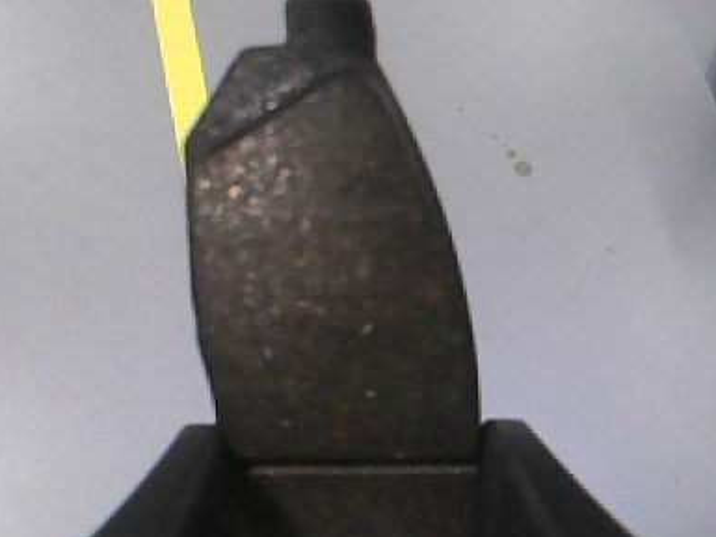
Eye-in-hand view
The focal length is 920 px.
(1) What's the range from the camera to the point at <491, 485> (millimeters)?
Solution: Estimated at 112 mm.
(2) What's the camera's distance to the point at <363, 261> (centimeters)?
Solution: Roughly 11.2 cm from the viewpoint.
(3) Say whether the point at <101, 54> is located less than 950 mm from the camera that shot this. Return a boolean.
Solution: False
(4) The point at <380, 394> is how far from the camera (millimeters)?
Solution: Roughly 116 mm from the viewpoint.
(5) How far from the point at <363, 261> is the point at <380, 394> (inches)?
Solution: About 0.7 in.
